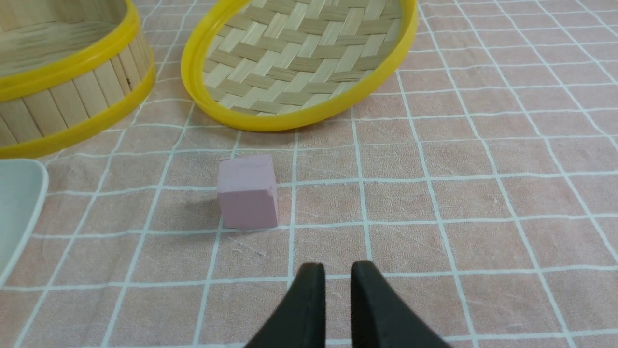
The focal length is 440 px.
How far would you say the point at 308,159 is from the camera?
315mm

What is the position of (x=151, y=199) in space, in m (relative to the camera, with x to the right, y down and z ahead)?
(-0.105, 0.013, 0.296)

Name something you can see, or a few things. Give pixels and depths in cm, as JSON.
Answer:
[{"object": "cube", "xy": [247, 191], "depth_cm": 24.7}]

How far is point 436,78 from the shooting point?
379mm

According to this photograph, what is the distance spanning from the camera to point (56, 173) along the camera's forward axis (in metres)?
0.320

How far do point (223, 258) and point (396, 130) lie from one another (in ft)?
0.531

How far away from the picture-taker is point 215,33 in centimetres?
41.2

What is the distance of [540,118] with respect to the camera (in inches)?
13.06

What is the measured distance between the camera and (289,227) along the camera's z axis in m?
0.271

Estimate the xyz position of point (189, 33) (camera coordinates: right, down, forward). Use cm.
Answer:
(-12.6, -15.7, 47.0)

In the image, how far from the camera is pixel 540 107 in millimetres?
342

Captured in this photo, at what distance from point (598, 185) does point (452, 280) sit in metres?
0.125

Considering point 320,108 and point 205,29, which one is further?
point 205,29

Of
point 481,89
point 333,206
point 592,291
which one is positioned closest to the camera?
point 592,291

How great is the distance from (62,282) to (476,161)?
27.2 cm

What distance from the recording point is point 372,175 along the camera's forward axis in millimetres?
299

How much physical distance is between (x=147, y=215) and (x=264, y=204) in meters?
0.087
